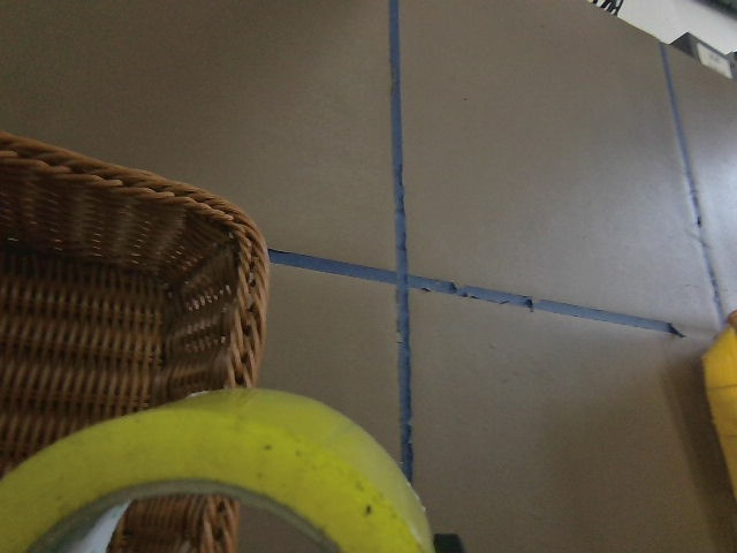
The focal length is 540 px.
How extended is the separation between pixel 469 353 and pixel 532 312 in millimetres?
88

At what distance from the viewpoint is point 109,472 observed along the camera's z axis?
10.9 cm

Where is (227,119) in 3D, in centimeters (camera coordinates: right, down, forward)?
(-10.0, -11.3, 37.8)

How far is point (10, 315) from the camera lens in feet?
0.888

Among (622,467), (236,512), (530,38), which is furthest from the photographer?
(530,38)

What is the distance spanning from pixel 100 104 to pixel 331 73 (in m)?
0.182

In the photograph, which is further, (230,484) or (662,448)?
(662,448)

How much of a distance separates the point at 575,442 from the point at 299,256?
290 mm

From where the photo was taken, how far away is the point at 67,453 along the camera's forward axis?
112mm

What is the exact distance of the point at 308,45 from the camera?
0.434m

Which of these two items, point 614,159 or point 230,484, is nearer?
point 230,484

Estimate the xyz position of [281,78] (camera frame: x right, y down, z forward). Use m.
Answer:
(-0.067, -0.154, 0.411)

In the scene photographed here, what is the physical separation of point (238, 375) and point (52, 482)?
150 millimetres

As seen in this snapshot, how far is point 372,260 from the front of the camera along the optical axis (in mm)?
408

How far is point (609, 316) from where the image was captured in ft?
1.760

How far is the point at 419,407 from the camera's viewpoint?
0.394 m

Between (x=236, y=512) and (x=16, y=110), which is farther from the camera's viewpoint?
(x=16, y=110)

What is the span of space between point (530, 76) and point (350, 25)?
0.225m

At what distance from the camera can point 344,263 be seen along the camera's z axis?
39.5 cm

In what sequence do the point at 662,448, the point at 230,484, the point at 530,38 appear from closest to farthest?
1. the point at 230,484
2. the point at 662,448
3. the point at 530,38

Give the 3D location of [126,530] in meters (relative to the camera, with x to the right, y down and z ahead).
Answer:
(-0.117, 0.121, 0.258)

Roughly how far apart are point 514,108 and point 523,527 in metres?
0.393

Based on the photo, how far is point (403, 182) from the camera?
44.7cm
